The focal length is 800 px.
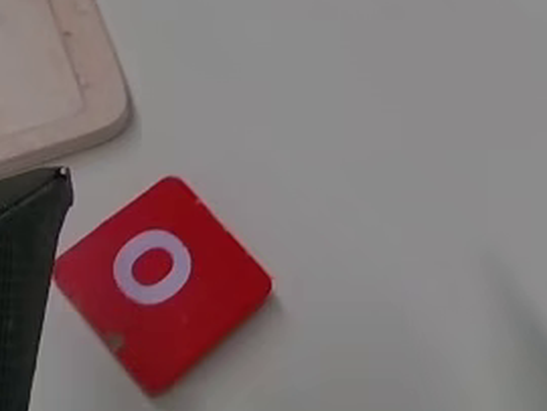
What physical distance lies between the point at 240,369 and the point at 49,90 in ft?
0.22

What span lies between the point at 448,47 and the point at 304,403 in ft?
0.29

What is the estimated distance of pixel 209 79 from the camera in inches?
6.79

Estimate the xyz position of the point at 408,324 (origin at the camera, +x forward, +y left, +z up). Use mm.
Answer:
(159, -26, -23)

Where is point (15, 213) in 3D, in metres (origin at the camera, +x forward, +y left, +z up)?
(0.081, 0.026, -0.001)

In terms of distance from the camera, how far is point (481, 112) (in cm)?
18.0

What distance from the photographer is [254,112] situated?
171 mm

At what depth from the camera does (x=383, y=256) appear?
164mm

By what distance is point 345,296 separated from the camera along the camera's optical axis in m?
0.16

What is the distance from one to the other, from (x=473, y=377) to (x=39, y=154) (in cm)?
9.5

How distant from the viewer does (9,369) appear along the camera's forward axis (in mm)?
79

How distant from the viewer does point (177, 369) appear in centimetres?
14.1

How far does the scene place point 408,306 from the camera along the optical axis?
0.527 ft

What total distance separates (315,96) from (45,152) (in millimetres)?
59

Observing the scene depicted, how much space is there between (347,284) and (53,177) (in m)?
0.08

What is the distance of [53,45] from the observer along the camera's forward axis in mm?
166

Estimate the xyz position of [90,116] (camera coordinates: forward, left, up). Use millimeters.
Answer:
(160, 37, 18)
